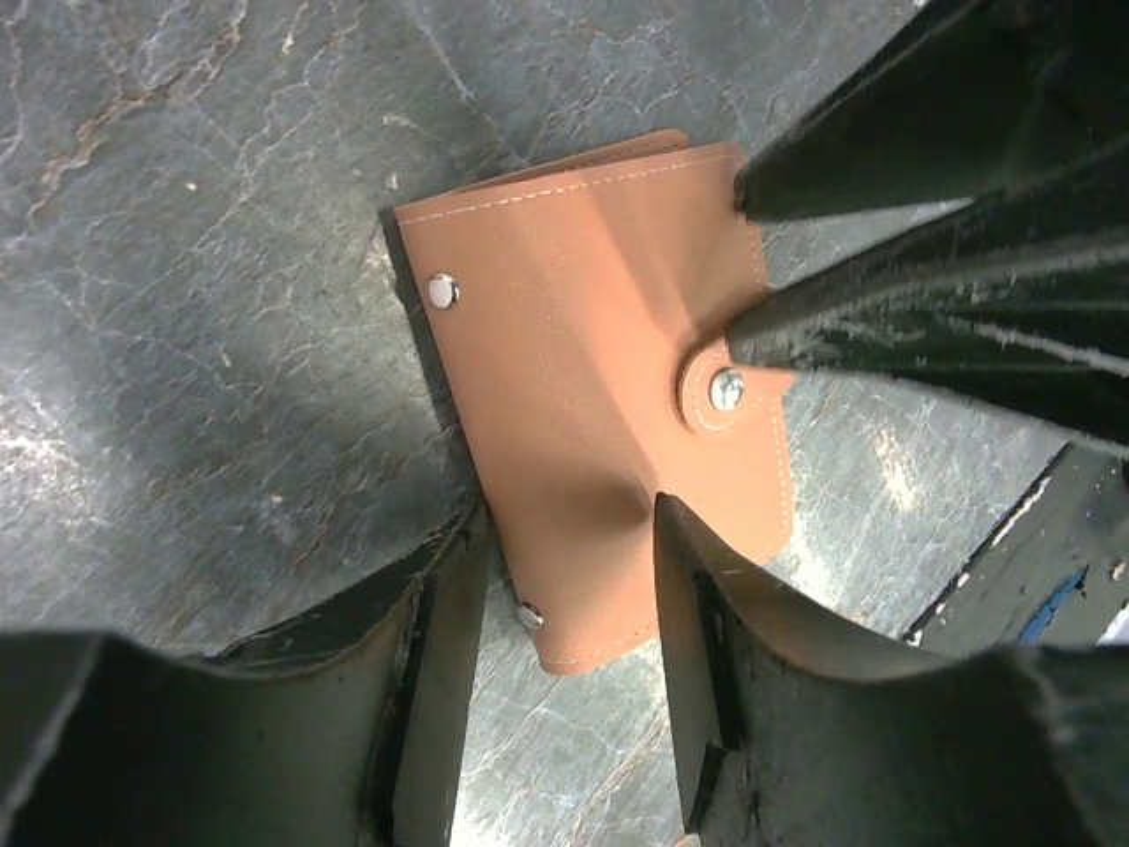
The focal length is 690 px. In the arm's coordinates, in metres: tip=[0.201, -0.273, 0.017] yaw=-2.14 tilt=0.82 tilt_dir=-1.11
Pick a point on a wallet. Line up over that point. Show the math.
Wallet: pixel (583, 281)
Going straight down, the gripper lands at: (565, 516)
Offset right in the picture ≈ 0.000 m
Offset up in the picture ≈ 0.050 m
Picture right, in the arm's axes = (cos(yaw), sin(yaw)) = (cos(-2.14), sin(-2.14)) = (-0.539, -0.842)
Picture up, in the arm's axes = (-sin(yaw), cos(yaw)) = (0.842, -0.539)
Move = offset right × picture right + offset up × picture up = 0.000 × (-0.539, -0.842) + 0.050 × (0.842, -0.539) = (0.042, -0.027) m
Target = tip + move = (0.201, -0.273) + (0.042, -0.027) = (0.243, -0.300) m
Length of the move = √(0.042² + (-0.027)²) = 0.050 m
Lined up before the move (within 0.02 m)? 0.050 ≥ 0.02, so no
